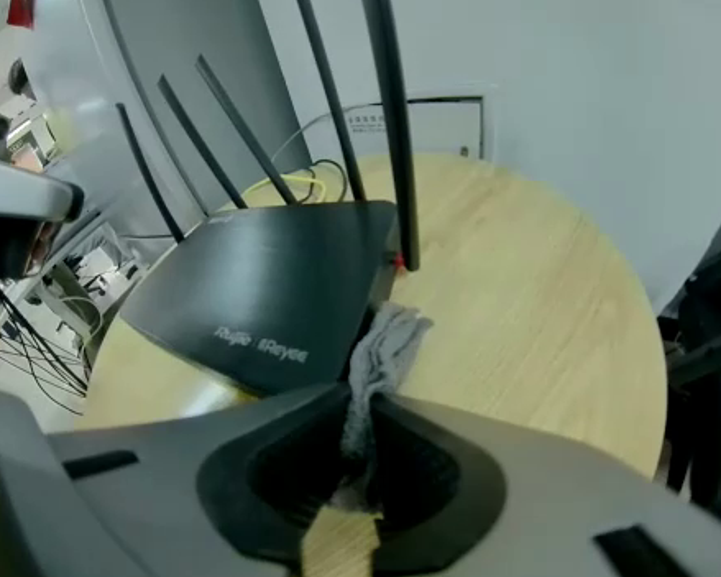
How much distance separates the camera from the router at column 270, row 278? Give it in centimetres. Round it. About 17 cm from the camera.
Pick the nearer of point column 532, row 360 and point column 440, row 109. Point column 532, row 360 is closest.
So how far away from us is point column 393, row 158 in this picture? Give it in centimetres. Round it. About 13 cm from the camera.
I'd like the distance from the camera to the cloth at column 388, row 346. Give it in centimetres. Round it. The depth is 12 cm.
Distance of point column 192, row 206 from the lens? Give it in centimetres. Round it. It's roughly 43 cm from the lens.
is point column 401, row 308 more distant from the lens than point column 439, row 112 nope
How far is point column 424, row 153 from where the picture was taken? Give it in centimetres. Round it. Maybe 38 cm.
